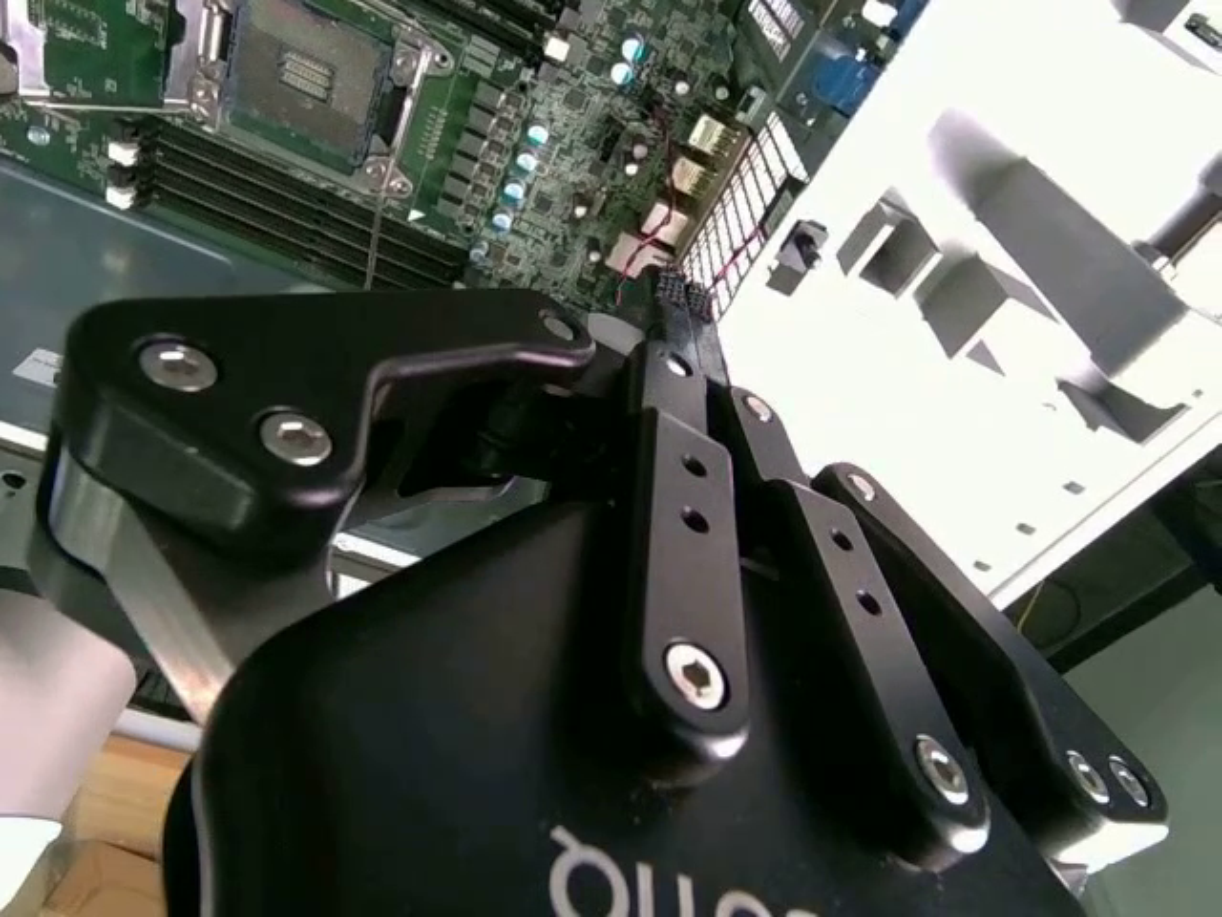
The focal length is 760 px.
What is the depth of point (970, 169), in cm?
33.2
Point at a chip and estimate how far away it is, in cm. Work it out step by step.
Position in the image: (308, 81)
Opposite edges: (229, 48), (376, 110)
Span in pixels = √((376 - 229)² + (110 - 48)²) = 160 px
Actual span ≈ 5.9 cm
Distance from the camera = focal length × actual span / span in pixels = 760 × 5.9 / 160 = 28.0 cm
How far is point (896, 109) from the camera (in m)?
0.16
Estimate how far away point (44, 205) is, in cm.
31.8
